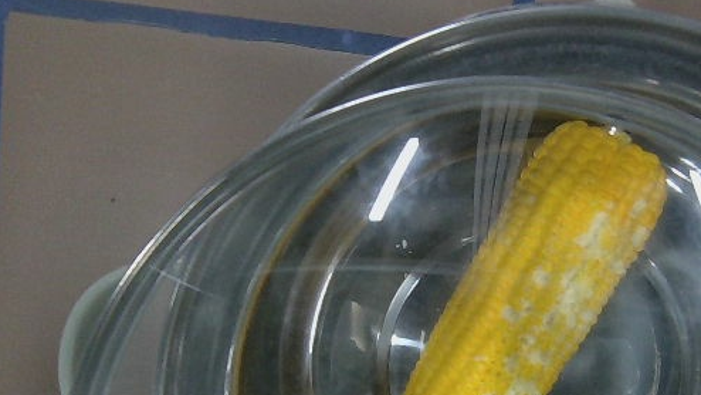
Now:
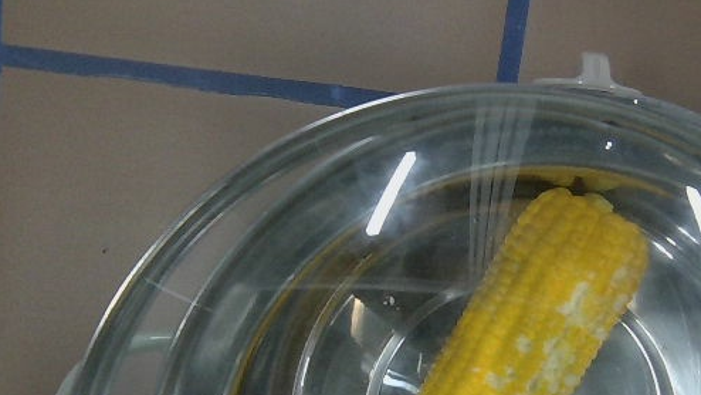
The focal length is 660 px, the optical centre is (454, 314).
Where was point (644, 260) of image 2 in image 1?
[664, 193]
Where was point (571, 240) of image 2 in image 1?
[589, 170]
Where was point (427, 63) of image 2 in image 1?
[439, 7]
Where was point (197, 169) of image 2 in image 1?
[206, 116]
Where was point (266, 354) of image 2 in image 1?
[279, 285]
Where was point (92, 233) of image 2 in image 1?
[101, 182]
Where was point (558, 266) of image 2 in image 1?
[576, 196]
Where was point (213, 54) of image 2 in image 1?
out of view
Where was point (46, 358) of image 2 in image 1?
[54, 309]
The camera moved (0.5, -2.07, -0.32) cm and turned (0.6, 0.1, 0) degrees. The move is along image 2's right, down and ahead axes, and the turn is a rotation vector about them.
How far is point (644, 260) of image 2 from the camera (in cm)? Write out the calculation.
In image 1: (664, 193)
Lens distortion: small
Corrected for the turn = (664, 193) rotated by (-0.6, -0.1, 0) degrees = (662, 200)
Shift in y = 200 - 260 = -60 px
Pixels from centre = 200 - 314 = -114 px
Depth = (focal length * move down - pixels from centre * move ahead) / shift = (660 * (-2.07) - (-114) * (-0.32)) / (-60) = (-1366.2 - 36.48) / (-60) = -1402.68 / (-60) = 23.4 cm
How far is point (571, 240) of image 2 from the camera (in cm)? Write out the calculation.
In image 1: (589, 170)
Lens distortion: small
Corrected for the turn = (589, 170) rotated by (-0.6, -0.1, 0) degrees = (588, 177)
Shift in y = 177 - 240 = -63 px
Pixels from centre = 177 - 314 = -137 px
Depth = (focal length * move down - pixels from centre * move ahead) / shift = (660 * (-2.07) - (-137) * (-0.32)) / (-63) = (-1366.2 - 43.84) / (-63) = -1410.04 / (-63) = 22.4 cm
